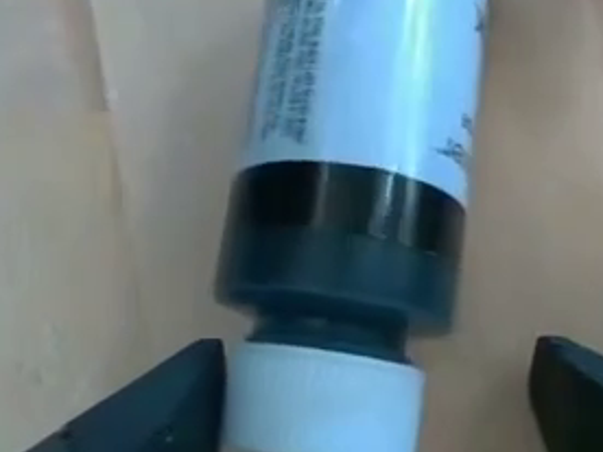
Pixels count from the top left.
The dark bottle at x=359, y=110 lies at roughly nine centimetres from the camera.
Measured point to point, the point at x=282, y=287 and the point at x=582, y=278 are five centimetres apart.
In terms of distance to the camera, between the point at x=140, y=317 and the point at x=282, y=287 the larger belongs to the point at x=140, y=317.
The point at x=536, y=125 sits twelve centimetres from the camera.
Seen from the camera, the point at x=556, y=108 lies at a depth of twelve centimetres.
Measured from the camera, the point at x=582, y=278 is eleven centimetres away.
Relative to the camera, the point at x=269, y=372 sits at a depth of nine centimetres.
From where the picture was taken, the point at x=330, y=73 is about nine centimetres away.
